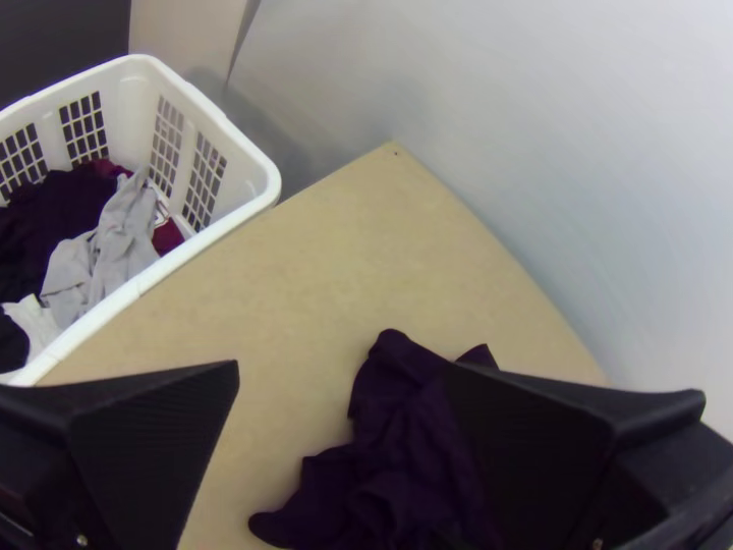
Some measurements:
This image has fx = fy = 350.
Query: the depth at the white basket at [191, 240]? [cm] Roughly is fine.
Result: Approx. 32 cm.
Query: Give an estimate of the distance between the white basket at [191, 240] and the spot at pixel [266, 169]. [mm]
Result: Approx. 139 mm.
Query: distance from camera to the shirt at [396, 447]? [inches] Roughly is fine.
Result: Approx. 11 in.
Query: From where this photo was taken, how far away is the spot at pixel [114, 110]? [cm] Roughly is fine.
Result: Approx. 44 cm.
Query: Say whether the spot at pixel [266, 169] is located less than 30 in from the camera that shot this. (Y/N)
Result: Y.
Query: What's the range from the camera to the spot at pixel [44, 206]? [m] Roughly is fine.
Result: Approx. 0.38 m.
